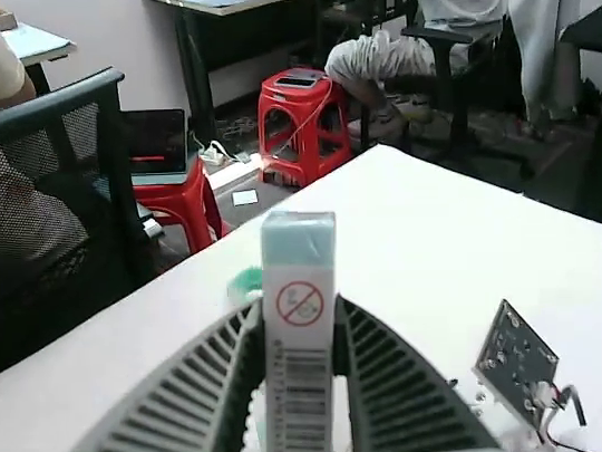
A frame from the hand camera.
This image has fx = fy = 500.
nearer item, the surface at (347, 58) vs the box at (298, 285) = box at (298, 285)
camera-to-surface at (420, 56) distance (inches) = 77.1
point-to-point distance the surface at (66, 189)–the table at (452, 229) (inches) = 21.7
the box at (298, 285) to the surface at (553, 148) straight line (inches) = 102.1
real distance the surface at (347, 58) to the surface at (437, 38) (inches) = 14.5
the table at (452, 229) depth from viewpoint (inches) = 27.1
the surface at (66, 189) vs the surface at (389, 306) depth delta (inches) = 6.0
